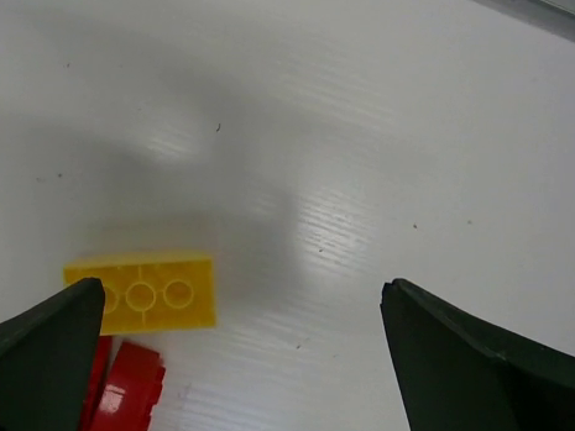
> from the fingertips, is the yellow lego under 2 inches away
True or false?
False.
